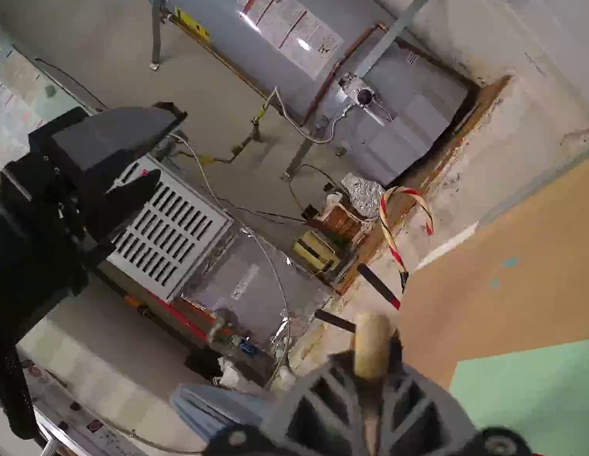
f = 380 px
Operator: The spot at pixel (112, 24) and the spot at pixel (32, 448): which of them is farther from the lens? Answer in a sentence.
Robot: From the camera's viewpoint, the farther of the spot at pixel (112, 24) and the spot at pixel (32, 448) is the spot at pixel (112, 24).
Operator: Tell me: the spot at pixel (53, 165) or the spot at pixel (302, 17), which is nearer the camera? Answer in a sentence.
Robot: When the spot at pixel (53, 165) and the spot at pixel (302, 17) are compared by distance to the camera, the closer is the spot at pixel (53, 165).
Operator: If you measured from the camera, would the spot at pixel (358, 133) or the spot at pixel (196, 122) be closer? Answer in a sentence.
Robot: Weighing the spot at pixel (358, 133) against the spot at pixel (196, 122) for camera distance, the nearer is the spot at pixel (358, 133).
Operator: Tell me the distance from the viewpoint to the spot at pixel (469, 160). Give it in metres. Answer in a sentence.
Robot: Measured from the camera, the spot at pixel (469, 160) is 1.37 m away.
